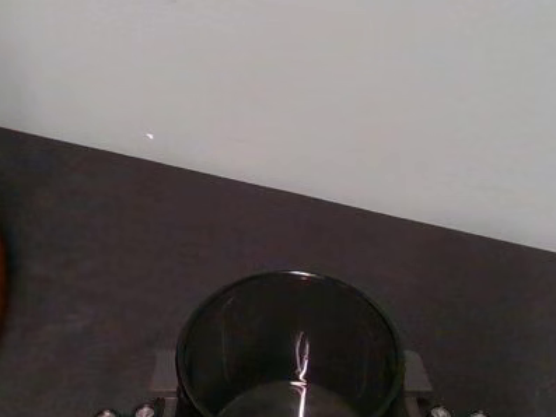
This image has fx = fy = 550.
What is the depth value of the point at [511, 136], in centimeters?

27.3 cm.

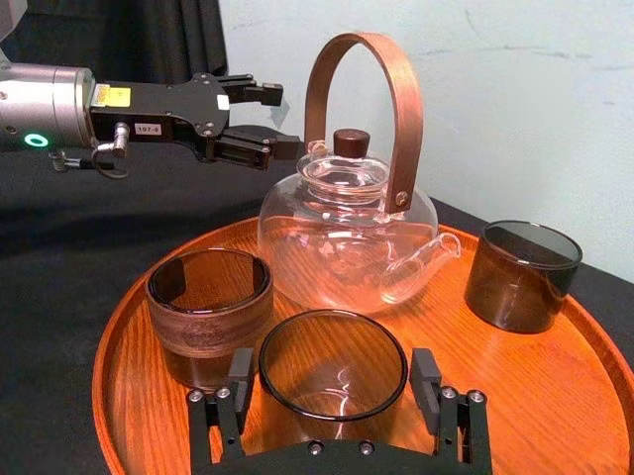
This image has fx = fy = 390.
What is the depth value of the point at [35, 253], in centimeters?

36.1 cm.

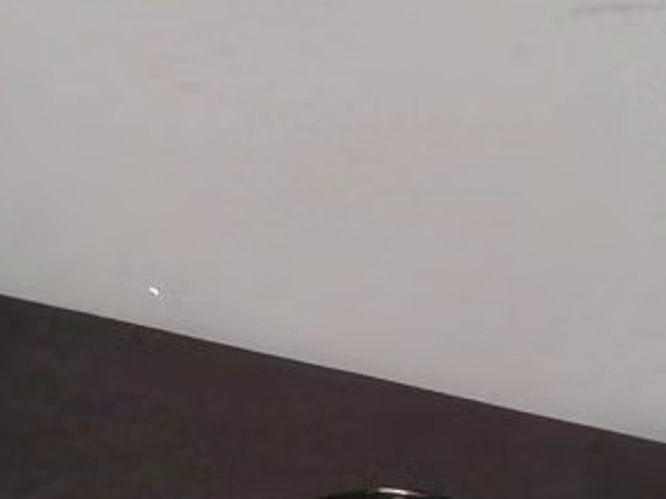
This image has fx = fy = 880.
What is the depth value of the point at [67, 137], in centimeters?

38.6 cm.

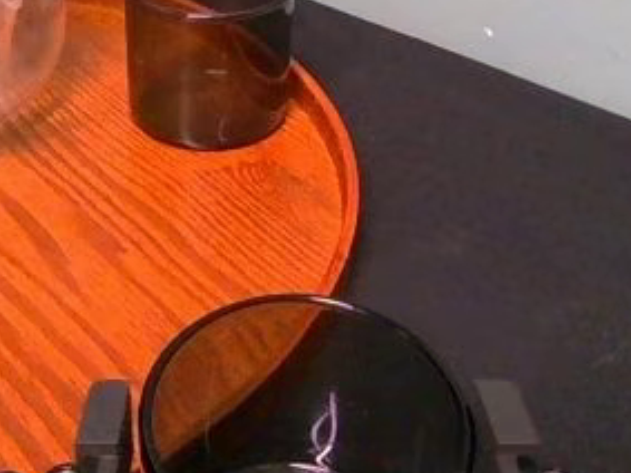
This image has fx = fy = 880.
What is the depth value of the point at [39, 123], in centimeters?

35.1 cm.

